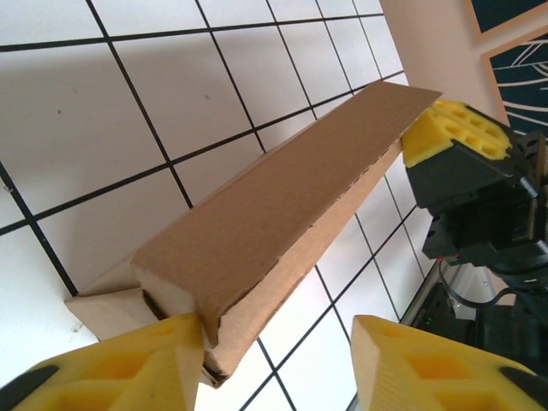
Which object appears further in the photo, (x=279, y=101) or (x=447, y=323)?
(x=447, y=323)

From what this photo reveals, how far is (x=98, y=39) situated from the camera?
24.3 centimetres

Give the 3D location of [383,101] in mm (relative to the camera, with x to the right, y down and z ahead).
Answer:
(63, -60, 191)

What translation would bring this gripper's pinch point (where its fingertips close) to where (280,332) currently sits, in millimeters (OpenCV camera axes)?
(6, 81, 216)

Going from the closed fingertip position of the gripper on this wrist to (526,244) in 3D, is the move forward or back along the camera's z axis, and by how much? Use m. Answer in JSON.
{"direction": "forward", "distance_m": 0.093}

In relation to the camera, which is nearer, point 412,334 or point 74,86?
point 412,334

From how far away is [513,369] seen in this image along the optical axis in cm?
6.4

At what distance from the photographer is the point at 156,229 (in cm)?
24.8

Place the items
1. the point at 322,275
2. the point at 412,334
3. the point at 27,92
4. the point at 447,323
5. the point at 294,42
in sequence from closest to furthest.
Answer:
the point at 412,334
the point at 27,92
the point at 322,275
the point at 294,42
the point at 447,323

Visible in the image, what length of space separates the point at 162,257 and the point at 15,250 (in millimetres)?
150

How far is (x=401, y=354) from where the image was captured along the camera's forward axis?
0.227ft

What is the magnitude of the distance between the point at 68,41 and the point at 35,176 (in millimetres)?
98

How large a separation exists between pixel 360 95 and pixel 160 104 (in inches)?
6.16

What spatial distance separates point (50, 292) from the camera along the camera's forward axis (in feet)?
0.654

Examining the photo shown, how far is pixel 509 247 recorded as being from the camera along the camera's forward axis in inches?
7.63

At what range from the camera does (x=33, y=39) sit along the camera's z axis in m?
0.215

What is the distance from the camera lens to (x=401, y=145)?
0.224m

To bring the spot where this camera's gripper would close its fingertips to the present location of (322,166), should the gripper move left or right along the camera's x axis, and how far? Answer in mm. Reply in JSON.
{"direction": "right", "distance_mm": 18}

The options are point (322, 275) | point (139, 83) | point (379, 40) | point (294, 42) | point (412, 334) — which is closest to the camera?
point (412, 334)

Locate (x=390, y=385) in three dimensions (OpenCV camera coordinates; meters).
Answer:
(0.024, 0.035, 0.067)

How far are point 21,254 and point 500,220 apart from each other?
11.29 inches

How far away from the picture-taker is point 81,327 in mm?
207

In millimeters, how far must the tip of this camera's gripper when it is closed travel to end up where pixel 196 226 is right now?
40

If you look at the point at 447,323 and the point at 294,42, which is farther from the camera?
the point at 447,323

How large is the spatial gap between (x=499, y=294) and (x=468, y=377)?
1.375ft

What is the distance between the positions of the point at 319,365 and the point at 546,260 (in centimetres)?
21.6

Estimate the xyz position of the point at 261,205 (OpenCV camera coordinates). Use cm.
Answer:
(-0.4, -0.1, 11.3)
